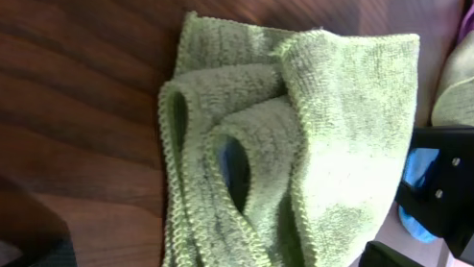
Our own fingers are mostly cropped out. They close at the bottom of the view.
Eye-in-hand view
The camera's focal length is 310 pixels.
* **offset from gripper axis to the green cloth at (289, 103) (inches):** right: 1.2, then up: 1.4
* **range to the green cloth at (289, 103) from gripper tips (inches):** 2.5
